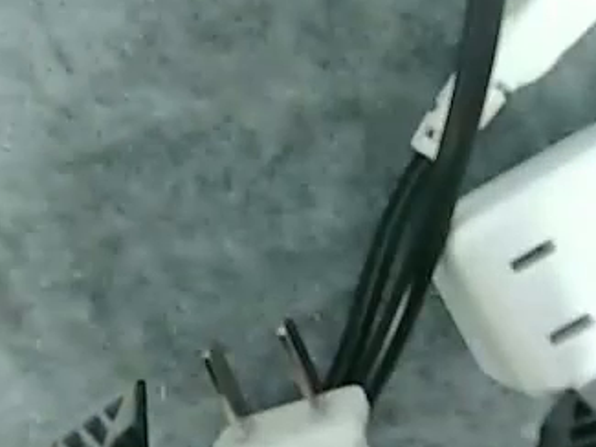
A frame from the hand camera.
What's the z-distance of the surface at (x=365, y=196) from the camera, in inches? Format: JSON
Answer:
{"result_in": 5}
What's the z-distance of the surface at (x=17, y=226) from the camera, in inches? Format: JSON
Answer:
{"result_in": 5}
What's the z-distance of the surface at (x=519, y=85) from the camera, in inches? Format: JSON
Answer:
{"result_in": 5}
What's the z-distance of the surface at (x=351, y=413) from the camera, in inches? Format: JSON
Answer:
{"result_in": 5}
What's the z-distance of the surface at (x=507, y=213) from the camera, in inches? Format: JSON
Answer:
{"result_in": 5}
